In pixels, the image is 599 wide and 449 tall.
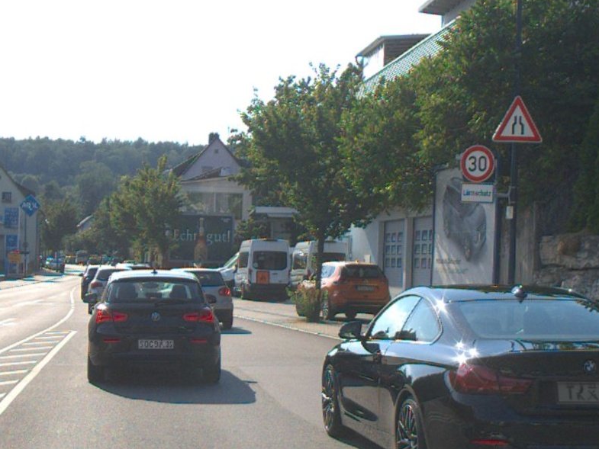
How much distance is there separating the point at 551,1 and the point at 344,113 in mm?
9116

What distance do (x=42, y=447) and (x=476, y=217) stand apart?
15.1 m

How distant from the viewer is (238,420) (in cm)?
1233

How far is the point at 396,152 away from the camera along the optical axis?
1083 inches

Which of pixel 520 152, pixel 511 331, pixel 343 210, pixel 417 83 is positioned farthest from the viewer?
pixel 343 210

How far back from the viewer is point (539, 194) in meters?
21.8

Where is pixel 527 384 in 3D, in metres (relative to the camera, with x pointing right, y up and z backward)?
(1.37, -0.93, -7.62)

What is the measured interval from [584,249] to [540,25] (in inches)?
171

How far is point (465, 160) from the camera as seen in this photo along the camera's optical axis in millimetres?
21634

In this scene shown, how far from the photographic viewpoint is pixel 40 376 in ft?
55.5

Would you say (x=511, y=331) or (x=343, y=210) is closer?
(x=511, y=331)

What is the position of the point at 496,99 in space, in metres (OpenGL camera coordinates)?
(3.35, 2.04, -21.74)

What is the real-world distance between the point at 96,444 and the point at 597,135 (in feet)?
40.1

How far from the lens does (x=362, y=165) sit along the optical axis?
26.9 m

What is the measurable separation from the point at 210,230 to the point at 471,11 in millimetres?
50416

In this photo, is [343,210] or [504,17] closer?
[504,17]

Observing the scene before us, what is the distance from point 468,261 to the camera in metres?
24.5

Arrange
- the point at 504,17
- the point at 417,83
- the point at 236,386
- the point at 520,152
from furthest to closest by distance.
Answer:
the point at 417,83, the point at 520,152, the point at 504,17, the point at 236,386

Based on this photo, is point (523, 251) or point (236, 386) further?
point (523, 251)

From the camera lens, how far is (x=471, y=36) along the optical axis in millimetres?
22297

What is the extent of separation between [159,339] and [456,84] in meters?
8.90

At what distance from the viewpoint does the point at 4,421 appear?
11904mm

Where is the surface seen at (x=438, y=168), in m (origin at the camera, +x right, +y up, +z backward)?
(2.91, 1.12, -26.55)
